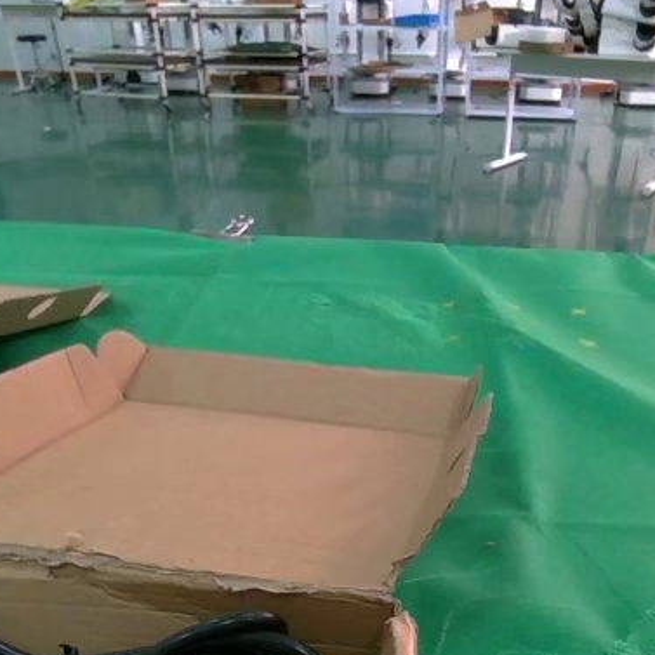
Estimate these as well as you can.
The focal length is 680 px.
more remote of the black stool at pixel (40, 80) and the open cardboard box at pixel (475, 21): the black stool
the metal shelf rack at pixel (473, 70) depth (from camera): 436.8 cm
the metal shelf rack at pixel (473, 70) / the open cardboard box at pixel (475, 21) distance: 142.9 cm
